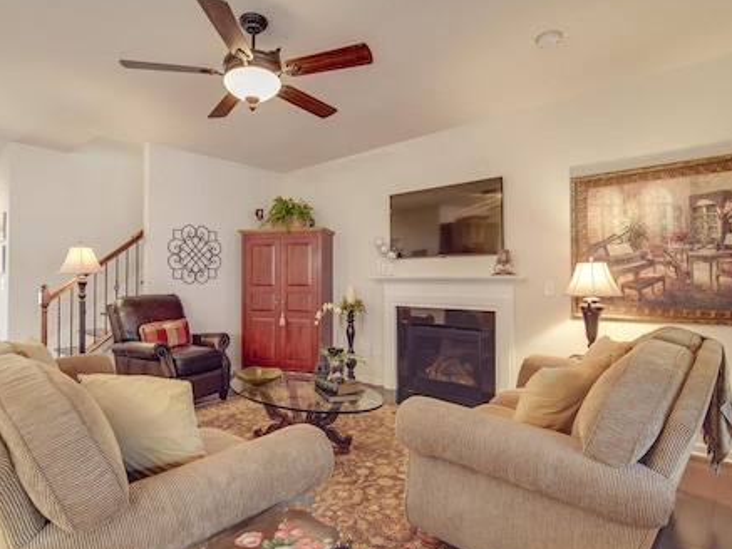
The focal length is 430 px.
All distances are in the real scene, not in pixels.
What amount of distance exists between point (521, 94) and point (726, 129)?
4.31 ft

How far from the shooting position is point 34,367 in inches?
44.1

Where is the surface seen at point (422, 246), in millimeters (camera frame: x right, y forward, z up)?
(540, 4467, 282)

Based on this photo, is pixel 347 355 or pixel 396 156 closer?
pixel 347 355

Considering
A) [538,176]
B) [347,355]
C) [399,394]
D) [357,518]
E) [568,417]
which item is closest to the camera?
[568,417]

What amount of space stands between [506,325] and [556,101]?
1916 mm

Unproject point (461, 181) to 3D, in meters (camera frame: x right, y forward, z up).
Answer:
(0.88, 4.30, 0.90)

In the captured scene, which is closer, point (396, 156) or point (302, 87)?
point (302, 87)

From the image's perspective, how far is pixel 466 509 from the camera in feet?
6.03

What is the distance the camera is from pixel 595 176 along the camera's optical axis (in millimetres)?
3600

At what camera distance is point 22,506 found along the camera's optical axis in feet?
2.90

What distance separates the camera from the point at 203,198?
197 inches

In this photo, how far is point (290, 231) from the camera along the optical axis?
498cm

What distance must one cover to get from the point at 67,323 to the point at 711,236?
245 inches

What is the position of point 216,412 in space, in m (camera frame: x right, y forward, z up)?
(-1.38, 3.78, -1.26)

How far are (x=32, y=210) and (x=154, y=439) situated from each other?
15.1 feet

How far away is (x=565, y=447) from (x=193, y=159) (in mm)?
4717

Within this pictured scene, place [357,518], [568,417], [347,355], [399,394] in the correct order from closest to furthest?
[568,417] → [357,518] → [347,355] → [399,394]

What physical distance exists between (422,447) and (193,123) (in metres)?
3.48

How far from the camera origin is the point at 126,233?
5544 millimetres

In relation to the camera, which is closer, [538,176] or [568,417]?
[568,417]

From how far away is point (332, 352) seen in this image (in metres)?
3.13

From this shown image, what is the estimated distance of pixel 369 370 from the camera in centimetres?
494
